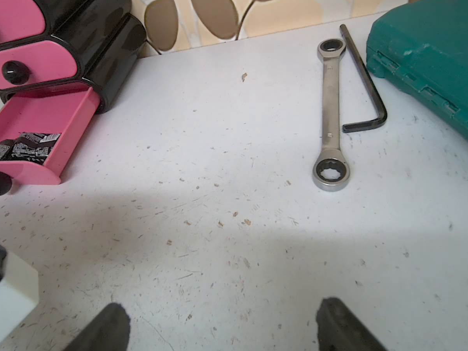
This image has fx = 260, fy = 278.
what sideways move puts the gripper in line with the wrench located at (329, 168)?
4.3 in right
Along the line the hand is pointing, how far ahead of the fingertips does the wrench located at (329, 168) lie?
6.8 in
